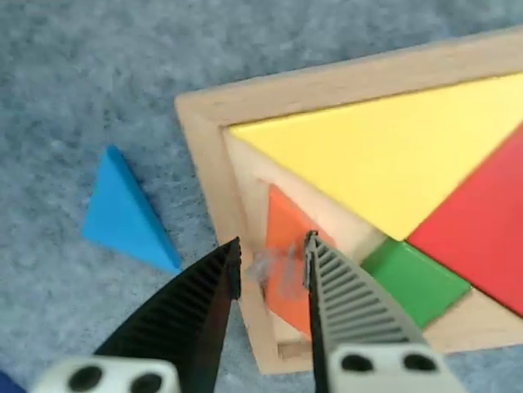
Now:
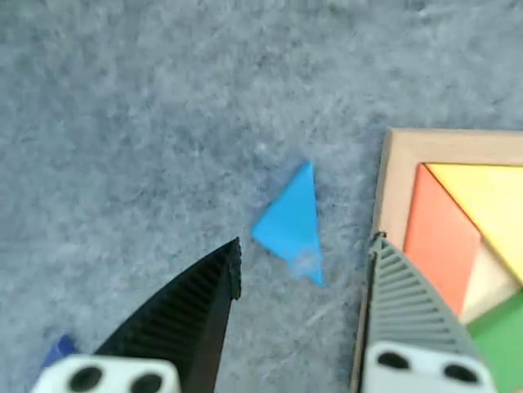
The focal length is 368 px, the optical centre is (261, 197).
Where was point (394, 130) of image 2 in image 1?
[177, 98]
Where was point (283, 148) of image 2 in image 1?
[83, 138]
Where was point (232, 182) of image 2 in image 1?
[51, 184]
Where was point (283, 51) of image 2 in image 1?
[29, 32]
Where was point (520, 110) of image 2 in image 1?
[326, 36]
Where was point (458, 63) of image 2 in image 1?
out of view
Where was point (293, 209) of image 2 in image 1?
[110, 202]
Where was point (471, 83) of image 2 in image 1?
[256, 19]
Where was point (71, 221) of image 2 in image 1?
out of view
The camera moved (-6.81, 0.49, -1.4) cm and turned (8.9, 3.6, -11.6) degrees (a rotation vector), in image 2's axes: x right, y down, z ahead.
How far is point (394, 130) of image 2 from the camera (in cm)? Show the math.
In image 1: (177, 98)
Lens distortion: small
With the camera's turn undone = (177, 98) rotated by (-8.9, -3.6, 11.6) degrees = (171, 139)
Parallax in x = 171 - 394 = -223 px
Pixels from centre = 171 - 261 = -90 px
Depth = (focal length × move right - pixels from centre × move ahead) / parallax = (368 × (-6.81) - (-90) × (-1.4)) / (-223) = (-2506.08 - 126) / (-223) = -2632.08 / (-223) = 11.8 cm
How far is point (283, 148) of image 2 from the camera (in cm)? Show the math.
In image 1: (83, 138)
Lens distortion: small
With the camera's turn undone = (83, 138) rotated by (-8.9, -3.6, 11.6) degrees = (68, 157)
Parallax in x = 68 - 283 = -215 px
Pixels from centre = 68 - 261 = -193 px
Depth = (focal length × move right - pixels from centre × move ahead) / parallax = (368 × (-6.81) - (-193) × (-1.4)) / (-215) = (-2506.08 - 270.2) / (-215) = -2776.28 / (-215) = 12.9 cm
